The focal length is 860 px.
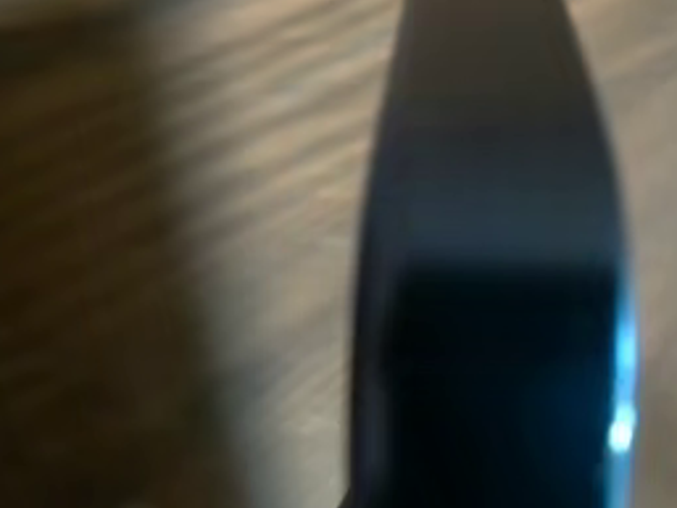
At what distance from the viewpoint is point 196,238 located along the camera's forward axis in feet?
0.43

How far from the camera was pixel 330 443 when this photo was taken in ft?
0.54

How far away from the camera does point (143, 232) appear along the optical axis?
0.402 ft

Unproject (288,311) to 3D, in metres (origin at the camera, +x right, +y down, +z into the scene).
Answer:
(-0.008, 0.010, 0.148)

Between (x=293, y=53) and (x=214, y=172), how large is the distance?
23 millimetres

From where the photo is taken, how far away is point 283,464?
0.16 metres

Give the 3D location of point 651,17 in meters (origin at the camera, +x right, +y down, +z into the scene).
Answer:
(0.085, -0.064, 0.222)

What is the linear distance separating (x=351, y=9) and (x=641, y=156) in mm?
130

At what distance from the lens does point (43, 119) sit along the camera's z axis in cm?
10.8

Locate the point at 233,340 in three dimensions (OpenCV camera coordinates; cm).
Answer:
(-1.7, 1.4, 14.1)

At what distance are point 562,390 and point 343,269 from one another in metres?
0.11

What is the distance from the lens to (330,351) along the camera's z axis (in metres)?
0.16

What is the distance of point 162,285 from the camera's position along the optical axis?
0.418 feet

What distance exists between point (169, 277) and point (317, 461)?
0.06 meters

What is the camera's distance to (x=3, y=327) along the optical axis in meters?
0.11

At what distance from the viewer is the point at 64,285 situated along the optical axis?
116 mm

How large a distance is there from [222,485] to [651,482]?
222mm
